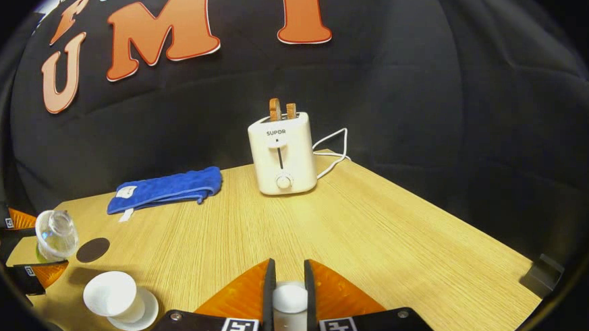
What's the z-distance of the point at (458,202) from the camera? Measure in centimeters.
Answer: 60.1
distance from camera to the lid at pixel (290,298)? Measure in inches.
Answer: 4.0
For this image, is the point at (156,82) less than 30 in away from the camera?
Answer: Yep
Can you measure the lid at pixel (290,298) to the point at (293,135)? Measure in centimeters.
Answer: 33.7
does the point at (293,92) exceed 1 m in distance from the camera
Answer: Nope
